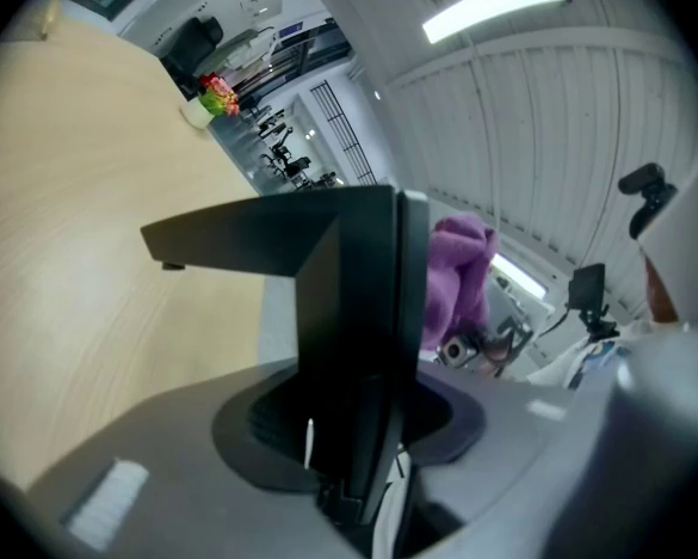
> Who's closer to the camera, the surface at x=277, y=326 or the black slab-shaped desk phone at x=358, y=318?
black slab-shaped desk phone at x=358, y=318
> Which object, the surface at x=399, y=338 or the surface at x=471, y=207, has more distance to the camera?
surface at x=471, y=207
> Quick sanity check: the surface at x=436, y=210 more than 500 centimetres out from the camera?
no
